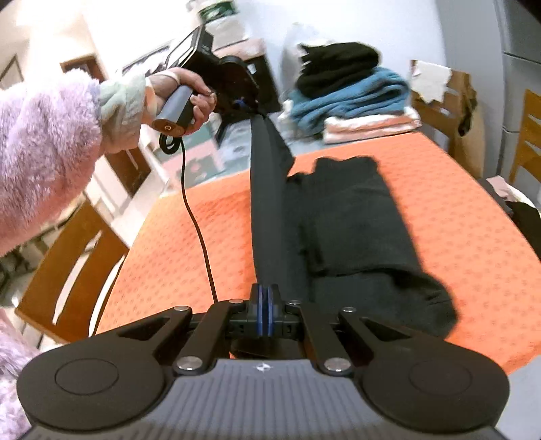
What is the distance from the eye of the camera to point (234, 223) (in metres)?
0.504

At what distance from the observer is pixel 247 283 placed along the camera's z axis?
0.382 m

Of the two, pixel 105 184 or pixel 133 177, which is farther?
pixel 133 177

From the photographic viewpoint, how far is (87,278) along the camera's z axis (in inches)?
23.54

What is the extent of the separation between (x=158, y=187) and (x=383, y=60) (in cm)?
266.9

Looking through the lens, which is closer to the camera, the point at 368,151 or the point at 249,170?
the point at 368,151

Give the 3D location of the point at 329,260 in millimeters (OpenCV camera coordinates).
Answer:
(86, 40, 327)

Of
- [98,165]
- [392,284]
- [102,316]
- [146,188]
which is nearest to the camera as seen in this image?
[392,284]

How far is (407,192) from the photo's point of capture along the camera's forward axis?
1.370 feet

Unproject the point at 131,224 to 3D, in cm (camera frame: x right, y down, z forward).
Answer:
(-139.8, -6.4, 237.6)

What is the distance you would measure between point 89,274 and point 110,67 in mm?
1176

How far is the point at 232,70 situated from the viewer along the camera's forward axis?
0.307 metres

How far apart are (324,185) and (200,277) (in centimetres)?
28.4

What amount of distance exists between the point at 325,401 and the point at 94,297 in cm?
77.1

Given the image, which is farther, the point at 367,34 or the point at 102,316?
the point at 367,34

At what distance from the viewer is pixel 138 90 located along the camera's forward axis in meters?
0.226

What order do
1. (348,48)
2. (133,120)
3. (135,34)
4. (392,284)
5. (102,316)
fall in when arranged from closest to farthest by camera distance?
(133,120), (392,284), (102,316), (348,48), (135,34)

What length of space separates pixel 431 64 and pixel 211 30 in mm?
1023

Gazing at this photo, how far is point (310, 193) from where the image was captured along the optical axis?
47.1 cm

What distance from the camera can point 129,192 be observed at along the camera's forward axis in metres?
2.825

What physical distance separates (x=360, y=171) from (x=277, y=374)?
0.470 metres

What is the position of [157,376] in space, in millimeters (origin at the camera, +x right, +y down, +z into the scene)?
(-25, 35, 48)

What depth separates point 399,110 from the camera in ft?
1.731
